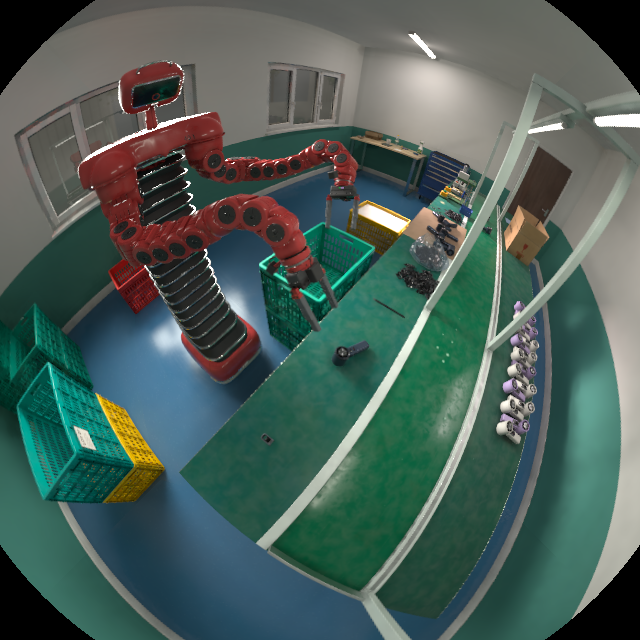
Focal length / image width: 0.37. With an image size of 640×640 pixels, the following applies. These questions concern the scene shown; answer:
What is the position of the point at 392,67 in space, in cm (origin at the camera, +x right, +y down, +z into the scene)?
(128.8, -448.4, 229.4)

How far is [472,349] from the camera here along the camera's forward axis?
993 millimetres

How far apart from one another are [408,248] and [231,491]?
1.554 metres

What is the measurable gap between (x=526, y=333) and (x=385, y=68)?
479.2 cm

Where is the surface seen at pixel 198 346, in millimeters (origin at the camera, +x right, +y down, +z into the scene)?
(-749, 163, 1317)

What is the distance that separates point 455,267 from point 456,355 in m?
0.406

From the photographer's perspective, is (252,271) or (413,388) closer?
(413,388)

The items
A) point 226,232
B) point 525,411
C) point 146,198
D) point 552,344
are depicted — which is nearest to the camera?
point 226,232

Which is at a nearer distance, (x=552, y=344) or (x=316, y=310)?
(x=316, y=310)

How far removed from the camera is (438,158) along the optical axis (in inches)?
112.79

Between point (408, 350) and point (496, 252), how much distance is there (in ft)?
4.940

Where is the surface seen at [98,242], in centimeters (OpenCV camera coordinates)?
(-220.4, -77.1, 151.6)

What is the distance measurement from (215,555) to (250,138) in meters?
4.081

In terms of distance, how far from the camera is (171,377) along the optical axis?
1.504 meters

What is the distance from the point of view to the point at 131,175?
0.435 m

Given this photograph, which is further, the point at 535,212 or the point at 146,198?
the point at 535,212

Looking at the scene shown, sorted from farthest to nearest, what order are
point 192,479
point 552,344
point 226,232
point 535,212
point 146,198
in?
point 535,212, point 552,344, point 146,198, point 192,479, point 226,232

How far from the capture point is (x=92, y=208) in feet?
4.092

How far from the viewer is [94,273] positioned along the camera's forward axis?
5.331ft

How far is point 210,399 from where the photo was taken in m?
1.459

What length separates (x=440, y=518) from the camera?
1.814 feet

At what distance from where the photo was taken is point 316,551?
493 mm

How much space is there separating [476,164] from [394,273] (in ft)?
12.209
